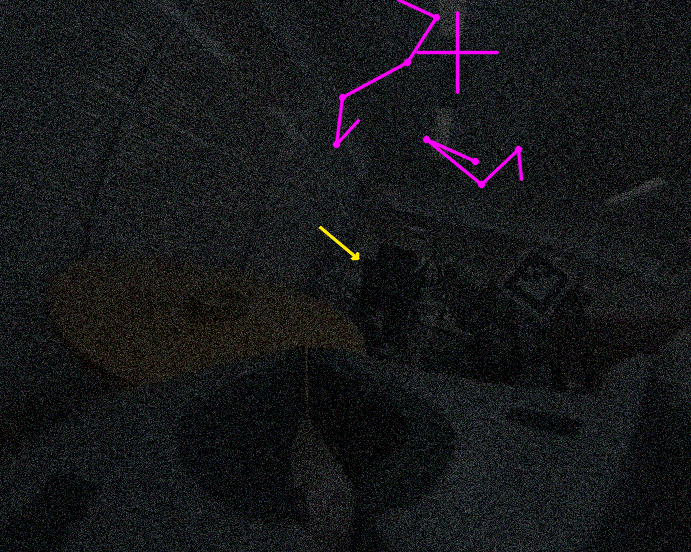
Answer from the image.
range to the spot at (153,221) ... 0.88 metres.
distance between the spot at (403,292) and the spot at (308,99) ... 2.10 metres.
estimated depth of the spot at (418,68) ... 1.96 metres.
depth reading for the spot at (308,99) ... 1.81 metres.
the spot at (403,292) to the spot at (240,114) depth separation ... 0.87 metres.
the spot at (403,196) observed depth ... 4.83 metres.
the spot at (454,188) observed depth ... 4.58 metres.
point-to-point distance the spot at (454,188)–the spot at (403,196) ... 1.18 metres.
